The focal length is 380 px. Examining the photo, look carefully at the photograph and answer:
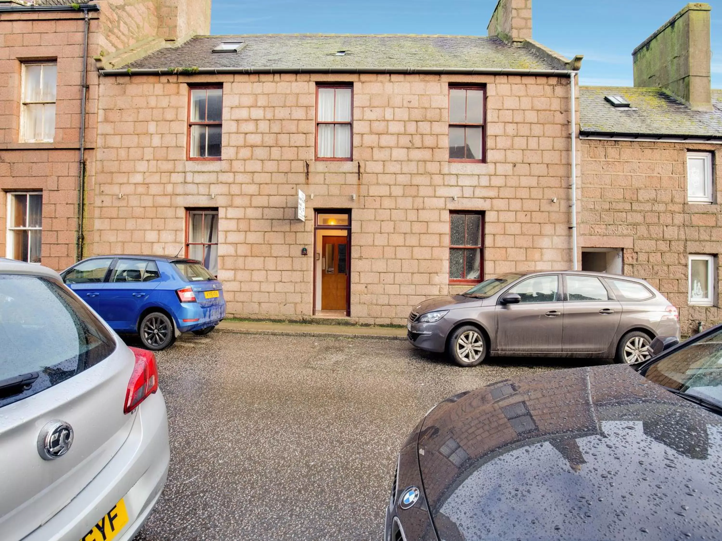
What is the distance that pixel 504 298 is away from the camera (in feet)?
20.2

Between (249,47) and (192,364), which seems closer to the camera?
(192,364)

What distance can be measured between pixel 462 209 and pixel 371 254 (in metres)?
2.71

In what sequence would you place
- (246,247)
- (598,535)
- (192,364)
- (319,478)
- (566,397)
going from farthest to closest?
(246,247) → (192,364) → (319,478) → (566,397) → (598,535)

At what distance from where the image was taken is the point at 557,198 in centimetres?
998

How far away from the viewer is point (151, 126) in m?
10.4

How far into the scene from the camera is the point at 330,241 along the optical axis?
11.1 m

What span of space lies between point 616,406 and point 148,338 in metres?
7.21

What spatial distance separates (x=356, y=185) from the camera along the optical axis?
10133 millimetres

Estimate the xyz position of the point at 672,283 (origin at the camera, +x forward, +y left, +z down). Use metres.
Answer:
(10.02, -8.18, 0.33)

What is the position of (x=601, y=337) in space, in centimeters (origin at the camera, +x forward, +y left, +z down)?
(615, -388, 108)

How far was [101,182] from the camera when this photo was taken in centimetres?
1039

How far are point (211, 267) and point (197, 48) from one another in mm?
7472

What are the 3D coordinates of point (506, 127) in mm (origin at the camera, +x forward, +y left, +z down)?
(10133, -3863, -3793)

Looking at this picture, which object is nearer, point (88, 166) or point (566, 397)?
point (566, 397)

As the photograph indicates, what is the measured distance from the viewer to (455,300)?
6.48m

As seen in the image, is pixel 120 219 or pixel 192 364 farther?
pixel 120 219

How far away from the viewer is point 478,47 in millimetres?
12078

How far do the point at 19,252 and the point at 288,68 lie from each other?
9.03 meters

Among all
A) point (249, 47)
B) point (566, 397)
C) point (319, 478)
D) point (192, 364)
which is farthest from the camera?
point (249, 47)

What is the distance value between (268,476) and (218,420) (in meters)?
1.24

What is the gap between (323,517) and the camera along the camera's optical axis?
2361mm

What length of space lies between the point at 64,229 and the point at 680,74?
18.4 meters
